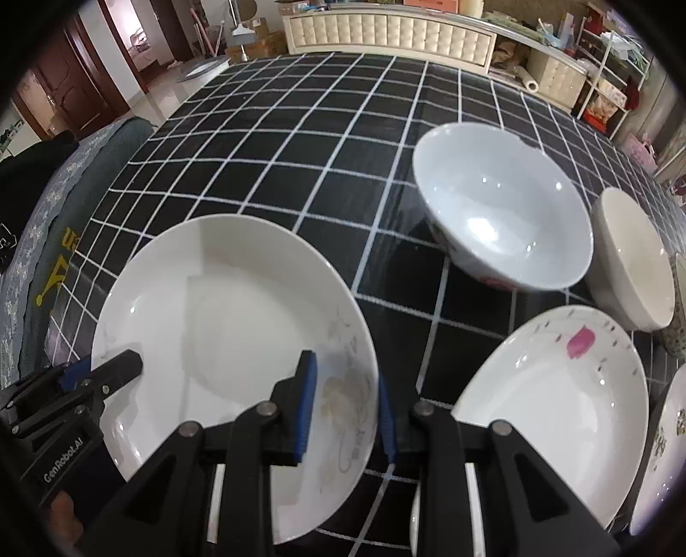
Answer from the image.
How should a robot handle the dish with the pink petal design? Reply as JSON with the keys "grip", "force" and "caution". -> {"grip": "pinch the rim", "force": "gentle but firm", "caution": "it may chip or break if dropped or knocked against other dishes"}
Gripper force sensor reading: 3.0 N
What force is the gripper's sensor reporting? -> 3.0 N
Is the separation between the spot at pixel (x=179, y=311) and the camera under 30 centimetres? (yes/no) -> Yes
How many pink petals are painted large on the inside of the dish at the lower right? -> There is one large pink petal.
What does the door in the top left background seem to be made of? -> It seems to be made of dark reddish-brown wood.
